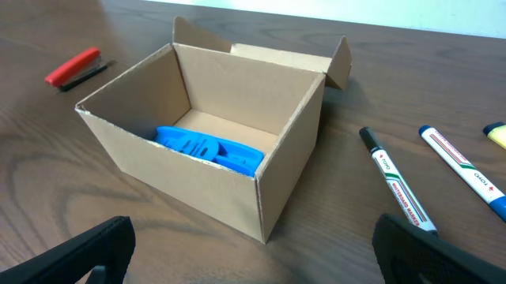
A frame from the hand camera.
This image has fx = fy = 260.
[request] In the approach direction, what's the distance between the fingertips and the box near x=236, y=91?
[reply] approx. 22.7 centimetres
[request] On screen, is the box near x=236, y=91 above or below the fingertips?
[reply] above
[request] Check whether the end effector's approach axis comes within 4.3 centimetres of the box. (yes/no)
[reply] yes
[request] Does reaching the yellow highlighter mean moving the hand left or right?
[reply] right
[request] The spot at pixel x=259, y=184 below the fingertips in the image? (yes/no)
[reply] no
